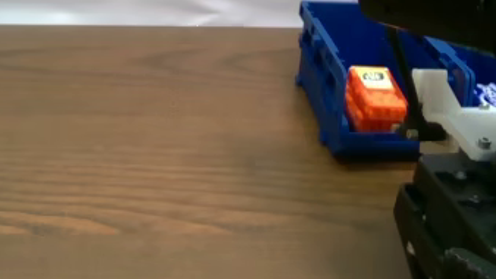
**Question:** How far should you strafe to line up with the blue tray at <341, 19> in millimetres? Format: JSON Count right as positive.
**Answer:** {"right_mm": 119}

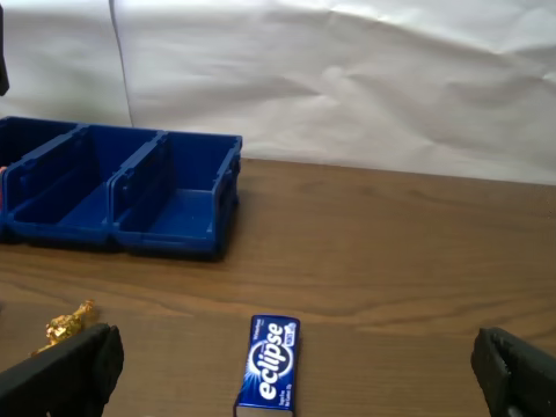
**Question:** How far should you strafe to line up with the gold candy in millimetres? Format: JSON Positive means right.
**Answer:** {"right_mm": -179}

